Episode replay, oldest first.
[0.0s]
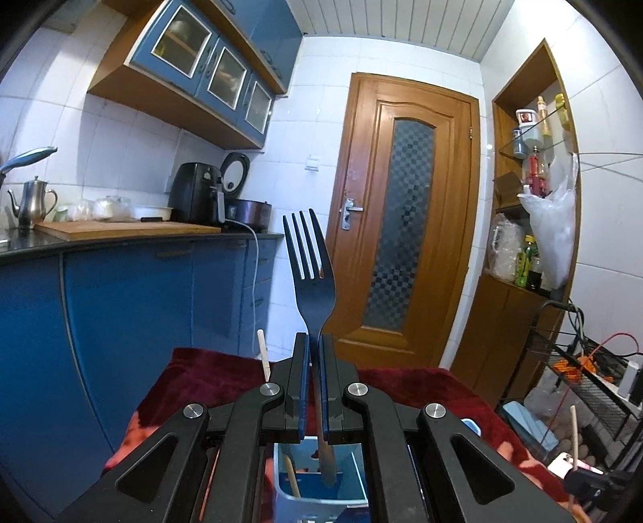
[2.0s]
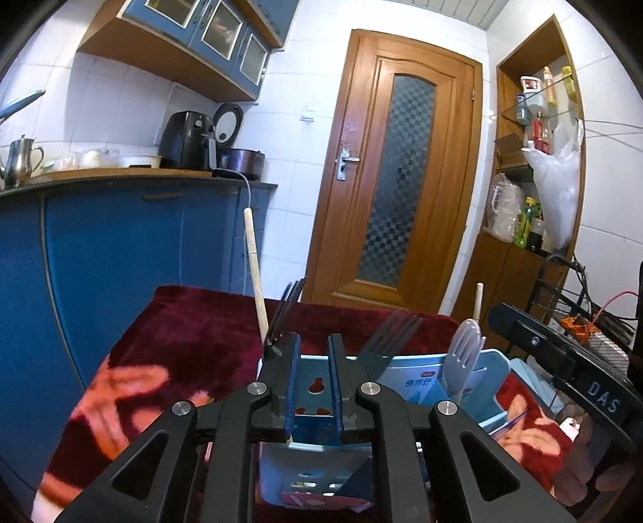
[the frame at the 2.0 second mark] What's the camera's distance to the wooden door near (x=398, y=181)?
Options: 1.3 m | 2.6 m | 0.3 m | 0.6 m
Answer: 1.3 m
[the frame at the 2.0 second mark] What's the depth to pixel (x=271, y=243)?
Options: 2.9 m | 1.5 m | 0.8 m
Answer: 1.5 m
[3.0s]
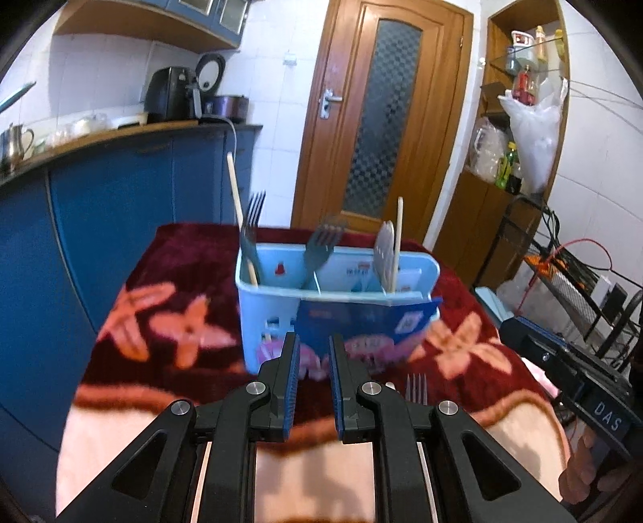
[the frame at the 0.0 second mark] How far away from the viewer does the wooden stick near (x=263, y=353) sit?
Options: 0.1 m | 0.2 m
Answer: 0.2 m
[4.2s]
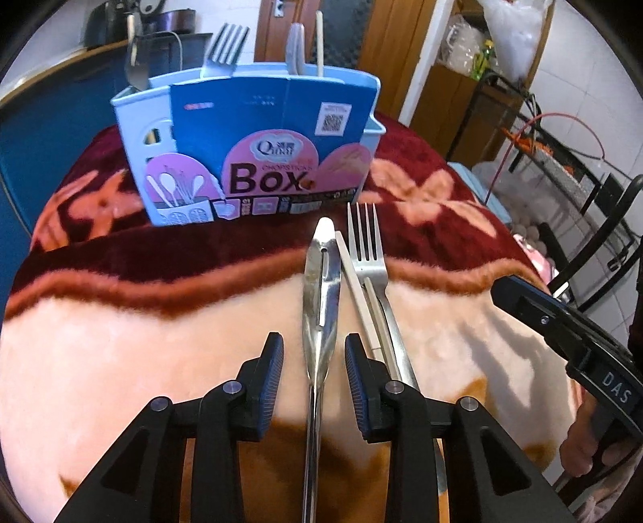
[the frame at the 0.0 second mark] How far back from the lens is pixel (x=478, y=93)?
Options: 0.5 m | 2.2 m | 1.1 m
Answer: 1.1 m
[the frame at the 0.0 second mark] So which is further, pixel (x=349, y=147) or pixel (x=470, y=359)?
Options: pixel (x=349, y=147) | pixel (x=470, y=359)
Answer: pixel (x=349, y=147)
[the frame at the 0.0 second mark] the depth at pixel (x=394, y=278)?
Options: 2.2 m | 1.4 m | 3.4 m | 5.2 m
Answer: 1.4 m
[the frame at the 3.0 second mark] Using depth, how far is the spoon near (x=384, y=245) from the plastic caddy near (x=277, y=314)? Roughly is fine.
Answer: 0.1 m.
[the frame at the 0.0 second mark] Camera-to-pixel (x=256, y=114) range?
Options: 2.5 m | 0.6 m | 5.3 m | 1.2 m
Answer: 1.2 m
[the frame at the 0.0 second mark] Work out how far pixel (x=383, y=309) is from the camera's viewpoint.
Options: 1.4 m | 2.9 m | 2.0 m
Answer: 1.4 m
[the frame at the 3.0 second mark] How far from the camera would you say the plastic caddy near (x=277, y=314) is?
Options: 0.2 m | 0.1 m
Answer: 0.2 m
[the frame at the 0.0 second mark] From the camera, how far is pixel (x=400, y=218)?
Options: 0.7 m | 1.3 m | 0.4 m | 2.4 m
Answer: 1.3 m
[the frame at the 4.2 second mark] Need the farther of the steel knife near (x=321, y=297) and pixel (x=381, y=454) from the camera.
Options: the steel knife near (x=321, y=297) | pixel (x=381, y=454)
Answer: the steel knife near (x=321, y=297)
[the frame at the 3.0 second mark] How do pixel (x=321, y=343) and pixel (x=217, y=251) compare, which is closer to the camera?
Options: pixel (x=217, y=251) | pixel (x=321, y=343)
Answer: pixel (x=321, y=343)
